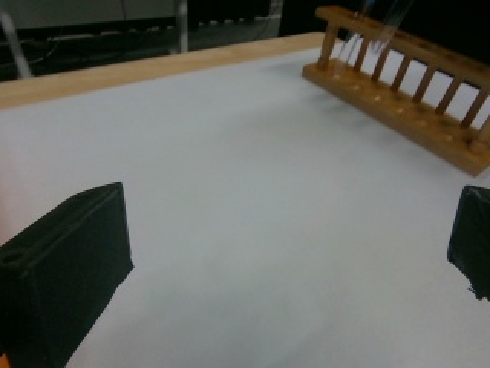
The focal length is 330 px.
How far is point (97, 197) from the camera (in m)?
0.076
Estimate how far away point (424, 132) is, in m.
0.344
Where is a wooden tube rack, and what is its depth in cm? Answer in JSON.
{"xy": [466, 144], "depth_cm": 33.6}
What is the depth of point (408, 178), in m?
0.308
